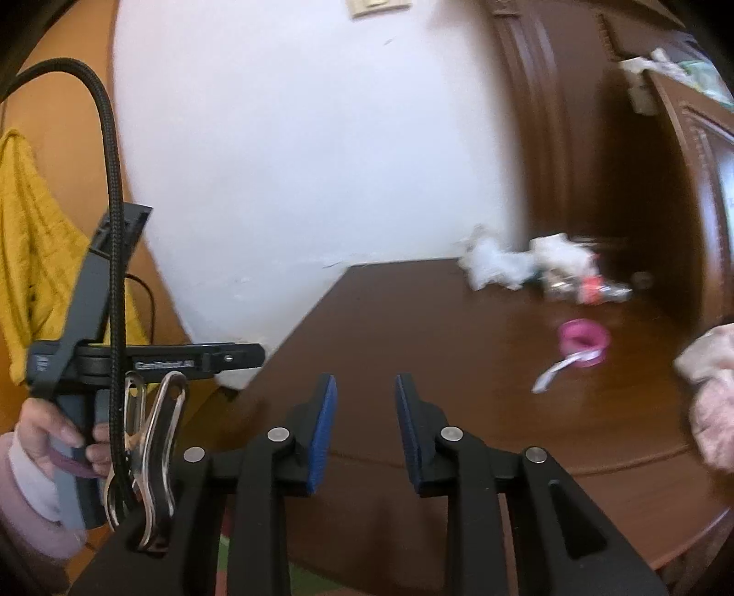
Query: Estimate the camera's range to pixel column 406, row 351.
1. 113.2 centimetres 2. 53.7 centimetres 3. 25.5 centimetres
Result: 3
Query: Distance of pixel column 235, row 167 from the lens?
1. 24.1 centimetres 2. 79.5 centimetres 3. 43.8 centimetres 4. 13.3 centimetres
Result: 3
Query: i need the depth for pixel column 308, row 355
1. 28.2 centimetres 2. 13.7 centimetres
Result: 1
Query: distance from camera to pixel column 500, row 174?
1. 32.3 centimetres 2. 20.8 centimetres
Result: 1
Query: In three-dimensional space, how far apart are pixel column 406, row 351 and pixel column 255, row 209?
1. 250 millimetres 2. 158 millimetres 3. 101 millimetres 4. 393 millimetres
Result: 4
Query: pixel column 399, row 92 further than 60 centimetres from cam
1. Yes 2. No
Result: 2
